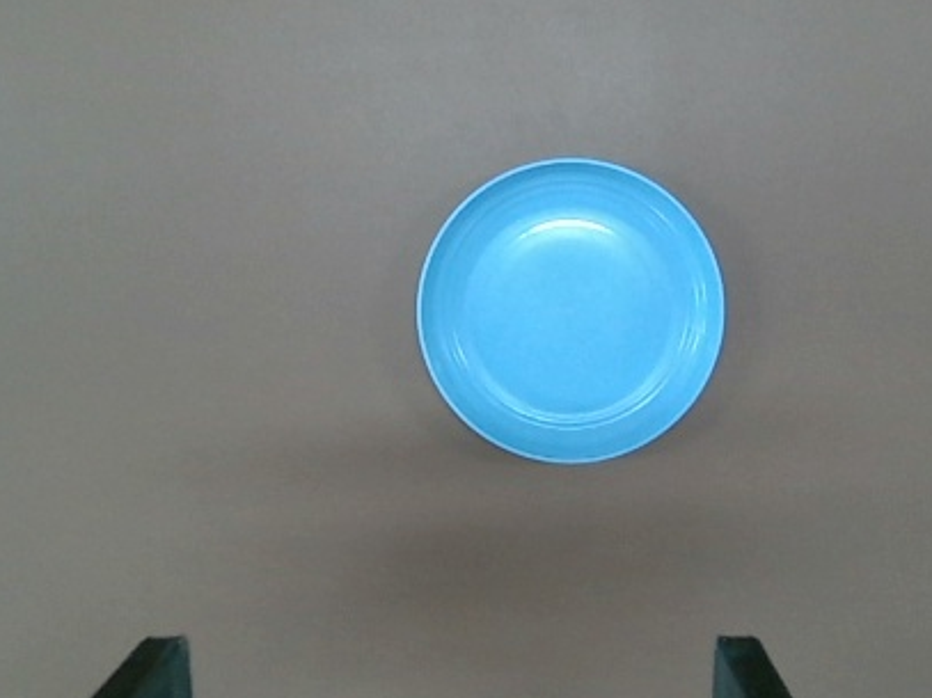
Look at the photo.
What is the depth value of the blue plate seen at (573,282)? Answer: roughly 585 millimetres
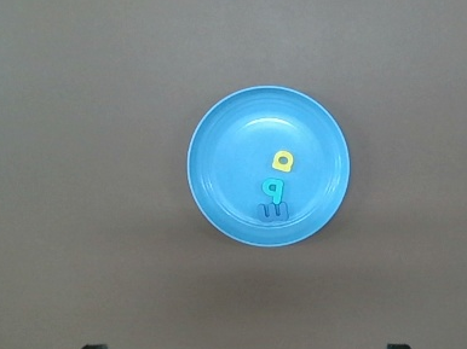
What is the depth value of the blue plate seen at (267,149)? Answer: roughly 583 millimetres
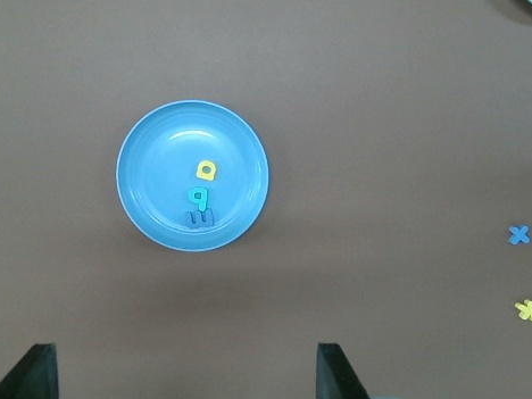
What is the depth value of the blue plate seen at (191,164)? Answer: roughly 583 millimetres
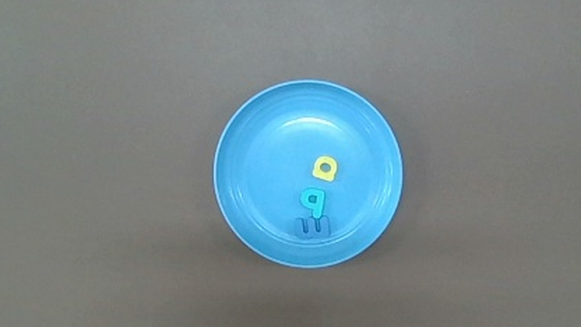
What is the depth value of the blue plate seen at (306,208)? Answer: roughly 586 millimetres
